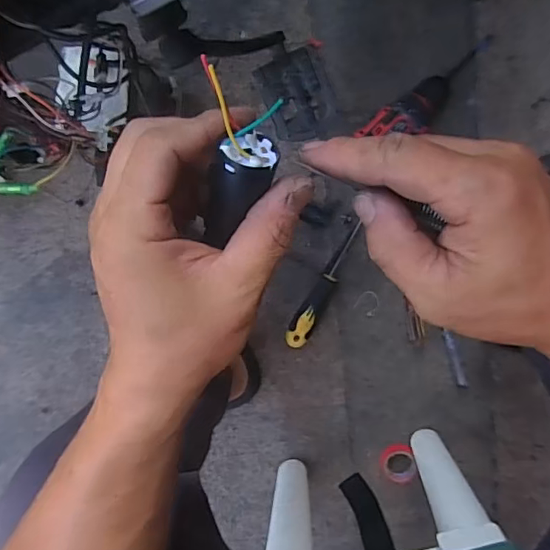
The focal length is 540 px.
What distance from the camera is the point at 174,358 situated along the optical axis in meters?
0.222

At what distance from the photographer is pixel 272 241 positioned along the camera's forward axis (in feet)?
0.726

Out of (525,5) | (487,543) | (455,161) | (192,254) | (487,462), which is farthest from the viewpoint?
(487,462)

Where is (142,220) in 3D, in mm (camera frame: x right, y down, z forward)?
(-51, -21, 206)

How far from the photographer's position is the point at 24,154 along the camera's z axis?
0.391 m

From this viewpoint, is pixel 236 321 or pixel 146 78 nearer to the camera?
pixel 236 321

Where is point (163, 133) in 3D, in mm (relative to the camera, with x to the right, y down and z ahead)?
(-43, -55, 209)

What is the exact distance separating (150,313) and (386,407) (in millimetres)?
598

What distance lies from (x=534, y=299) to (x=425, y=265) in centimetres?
4.3

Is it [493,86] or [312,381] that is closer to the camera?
[493,86]

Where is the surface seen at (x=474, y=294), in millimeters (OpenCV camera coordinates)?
(80, 8, 214)

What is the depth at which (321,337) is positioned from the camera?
2.500ft

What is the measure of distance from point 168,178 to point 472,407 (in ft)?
2.225

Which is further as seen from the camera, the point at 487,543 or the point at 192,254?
the point at 487,543

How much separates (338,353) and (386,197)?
22.16 inches

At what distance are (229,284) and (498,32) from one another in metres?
0.617

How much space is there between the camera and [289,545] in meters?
0.625

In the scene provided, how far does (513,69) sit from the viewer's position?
0.671 metres

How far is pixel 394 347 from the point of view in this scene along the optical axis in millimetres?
727

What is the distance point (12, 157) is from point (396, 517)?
0.705 meters

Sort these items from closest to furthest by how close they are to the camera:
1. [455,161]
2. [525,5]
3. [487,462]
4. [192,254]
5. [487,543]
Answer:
[455,161], [192,254], [487,543], [525,5], [487,462]

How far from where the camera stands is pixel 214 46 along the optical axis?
1.740ft

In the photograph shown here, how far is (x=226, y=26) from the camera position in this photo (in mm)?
693
